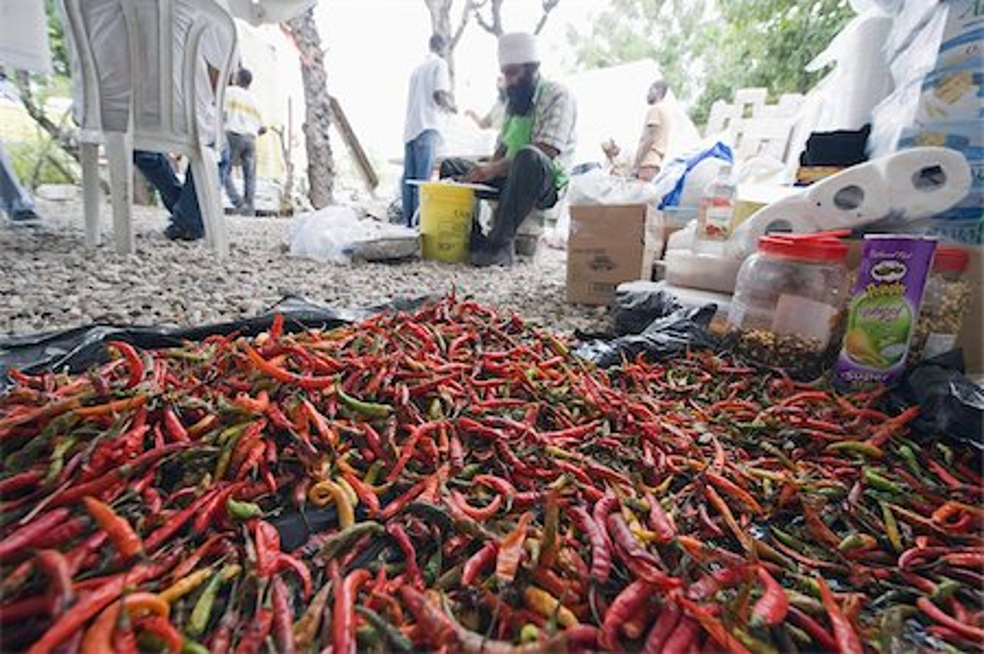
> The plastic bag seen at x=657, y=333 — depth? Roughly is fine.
~125 centimeters
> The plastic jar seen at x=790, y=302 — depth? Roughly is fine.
~114 centimeters
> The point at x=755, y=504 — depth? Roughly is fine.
~79 centimeters
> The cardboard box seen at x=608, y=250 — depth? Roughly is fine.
~173 centimeters
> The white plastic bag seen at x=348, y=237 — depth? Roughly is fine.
~218 centimeters
